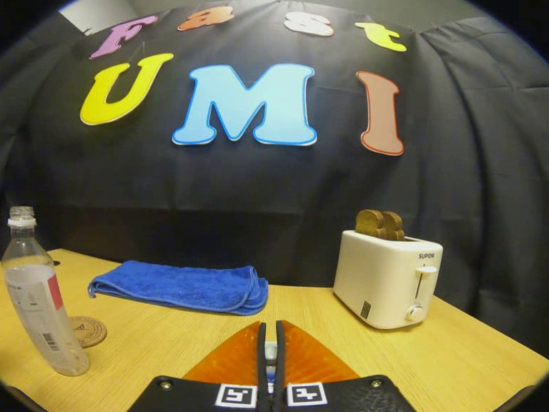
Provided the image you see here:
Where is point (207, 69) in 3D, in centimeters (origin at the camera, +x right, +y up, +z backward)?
(-18.9, 46.3, -53.9)

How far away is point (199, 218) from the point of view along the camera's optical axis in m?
0.513

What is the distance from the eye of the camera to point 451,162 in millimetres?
541

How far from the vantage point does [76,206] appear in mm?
490

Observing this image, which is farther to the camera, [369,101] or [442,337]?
[369,101]

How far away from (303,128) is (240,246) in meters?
0.359

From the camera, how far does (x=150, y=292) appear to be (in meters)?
0.345

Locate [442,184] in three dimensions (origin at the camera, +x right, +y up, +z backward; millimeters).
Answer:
(499, 84, -547)

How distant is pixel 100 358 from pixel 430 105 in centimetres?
105.2

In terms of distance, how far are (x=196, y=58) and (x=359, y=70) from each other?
1.665 ft

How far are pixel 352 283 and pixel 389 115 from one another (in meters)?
0.543

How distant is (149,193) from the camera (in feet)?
1.658

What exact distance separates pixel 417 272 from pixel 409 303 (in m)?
0.059

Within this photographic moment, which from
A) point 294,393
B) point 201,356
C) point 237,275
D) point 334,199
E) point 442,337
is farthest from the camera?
point 334,199

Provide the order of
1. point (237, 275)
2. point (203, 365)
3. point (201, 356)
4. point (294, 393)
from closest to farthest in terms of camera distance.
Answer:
point (294, 393) < point (203, 365) < point (201, 356) < point (237, 275)

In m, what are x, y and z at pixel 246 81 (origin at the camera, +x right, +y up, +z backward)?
(-0.074, 0.393, -0.541)

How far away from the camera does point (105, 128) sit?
1.616 ft

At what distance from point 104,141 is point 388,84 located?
88.2 cm

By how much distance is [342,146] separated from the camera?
0.544 m

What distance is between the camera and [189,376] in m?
0.066

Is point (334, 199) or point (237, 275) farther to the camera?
point (334, 199)

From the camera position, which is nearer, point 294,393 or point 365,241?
point 294,393

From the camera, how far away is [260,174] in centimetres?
52.2
